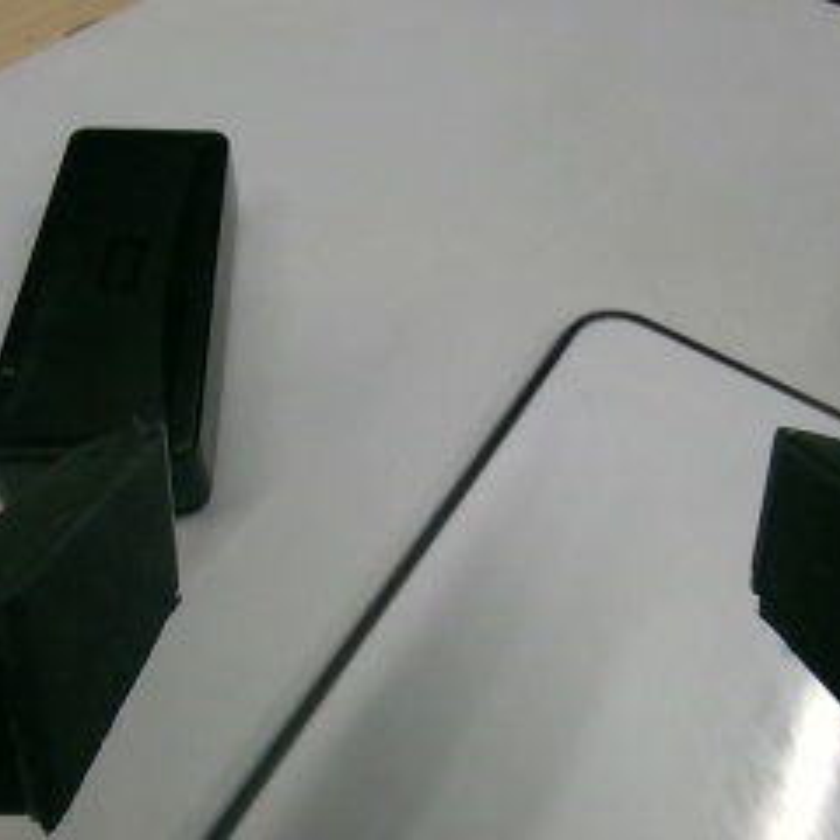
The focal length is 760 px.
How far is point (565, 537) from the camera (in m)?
0.190
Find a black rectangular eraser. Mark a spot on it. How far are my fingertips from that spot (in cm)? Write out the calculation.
Where the fingertips would meet: pixel (468, 463), depth ≈ 11.2 cm
Black rectangular eraser: pixel (113, 344), depth ≈ 18.3 cm
Forward = object depth − fingertip depth = 18.3 − 11.2 = 7.1 cm
Right of the fingertips ≈ -7.9 cm
Down from the fingertips ≈ -2.5 cm
Distance = √(forward² + right² + down²) = √(7.1² + (-7.9)² + (-2.5)²) = 10.9 cm
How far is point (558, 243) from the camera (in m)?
0.264
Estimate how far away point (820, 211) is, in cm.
28.9
